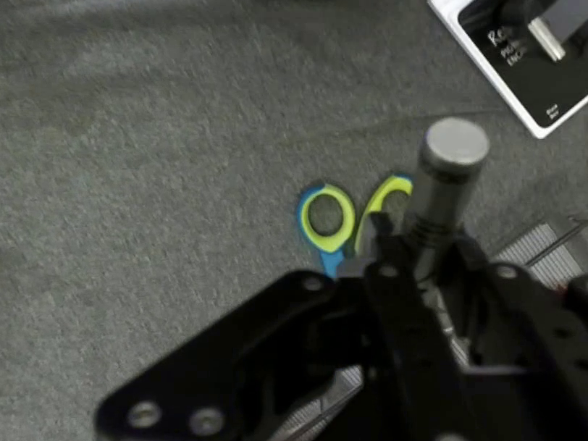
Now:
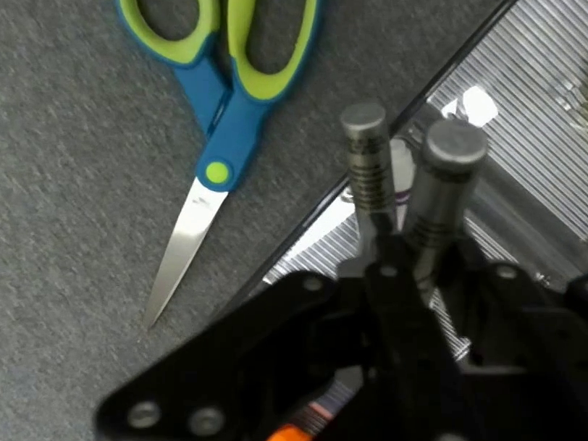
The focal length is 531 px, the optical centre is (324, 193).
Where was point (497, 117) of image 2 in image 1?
hidden
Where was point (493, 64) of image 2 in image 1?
hidden
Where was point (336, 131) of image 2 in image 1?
hidden
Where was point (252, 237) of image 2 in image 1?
hidden
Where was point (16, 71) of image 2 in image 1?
[221, 234]
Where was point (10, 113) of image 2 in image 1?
[209, 257]
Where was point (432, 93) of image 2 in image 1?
hidden
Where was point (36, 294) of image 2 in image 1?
hidden
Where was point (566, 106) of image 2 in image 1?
hidden
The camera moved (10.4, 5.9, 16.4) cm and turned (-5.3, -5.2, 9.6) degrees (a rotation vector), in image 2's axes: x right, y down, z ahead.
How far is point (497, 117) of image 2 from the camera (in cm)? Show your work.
Same point in image 1: hidden, so can't triangulate
Depth by eye ≈ 25.0 cm
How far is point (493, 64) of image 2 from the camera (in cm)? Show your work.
Same point in image 1: hidden, so can't triangulate
Depth by eye ≈ 24.4 cm
